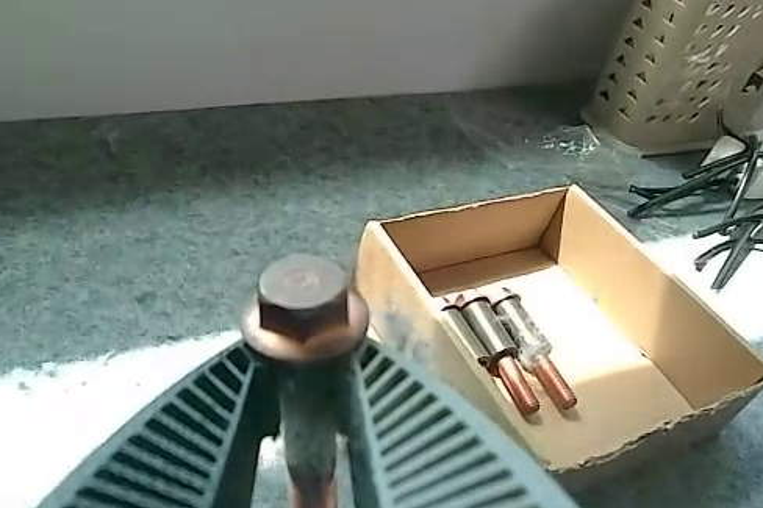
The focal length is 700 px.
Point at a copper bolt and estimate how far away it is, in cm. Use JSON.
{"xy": [560, 391], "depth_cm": 35.6}
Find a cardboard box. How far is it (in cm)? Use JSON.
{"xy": [660, 372], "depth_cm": 39.2}
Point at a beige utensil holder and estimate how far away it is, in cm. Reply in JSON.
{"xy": [712, 32], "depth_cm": 50.4}
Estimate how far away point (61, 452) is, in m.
0.295
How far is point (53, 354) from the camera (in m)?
0.331
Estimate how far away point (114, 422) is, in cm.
30.9
